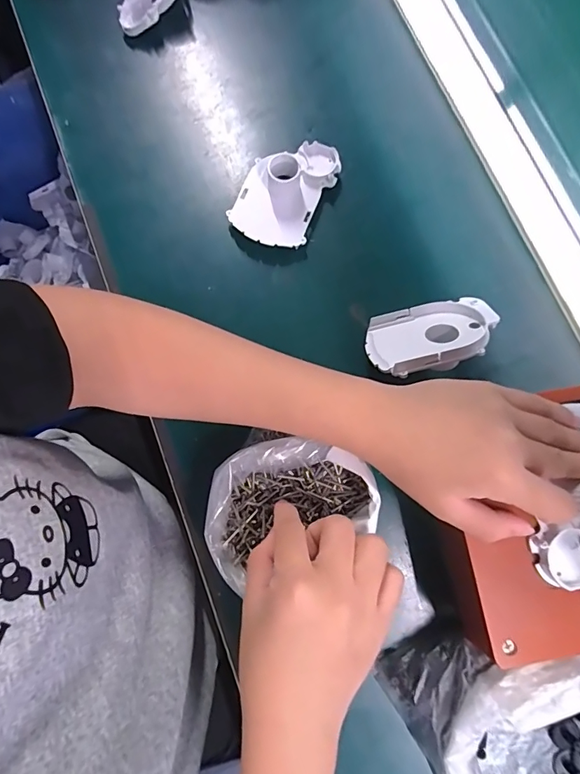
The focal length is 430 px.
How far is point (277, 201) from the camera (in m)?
0.349
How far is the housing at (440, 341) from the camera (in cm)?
32.9
